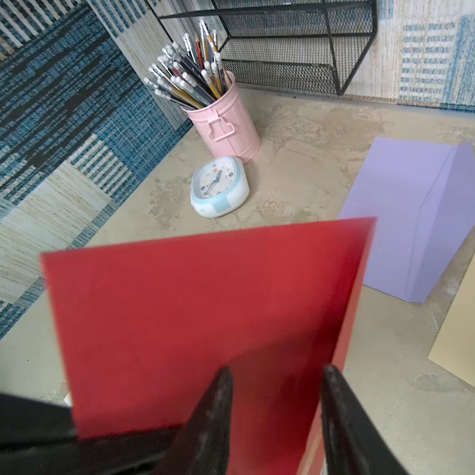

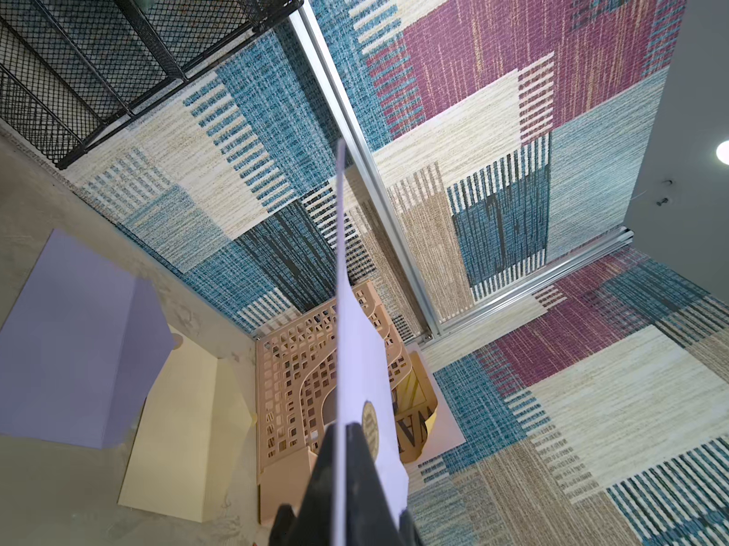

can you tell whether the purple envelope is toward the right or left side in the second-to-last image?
Right
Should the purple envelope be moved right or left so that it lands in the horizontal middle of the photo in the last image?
Right
